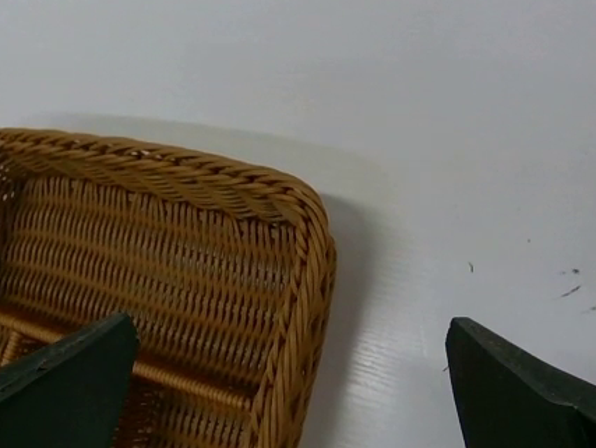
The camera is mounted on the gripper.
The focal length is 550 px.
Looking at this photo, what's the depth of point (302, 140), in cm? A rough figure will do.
38 centimetres
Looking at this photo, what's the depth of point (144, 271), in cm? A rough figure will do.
38 centimetres
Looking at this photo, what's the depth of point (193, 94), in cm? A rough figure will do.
42 centimetres
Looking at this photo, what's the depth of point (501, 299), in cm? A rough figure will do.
31 centimetres
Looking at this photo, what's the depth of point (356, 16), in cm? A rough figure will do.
39 centimetres
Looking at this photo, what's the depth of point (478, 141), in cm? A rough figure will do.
34 centimetres
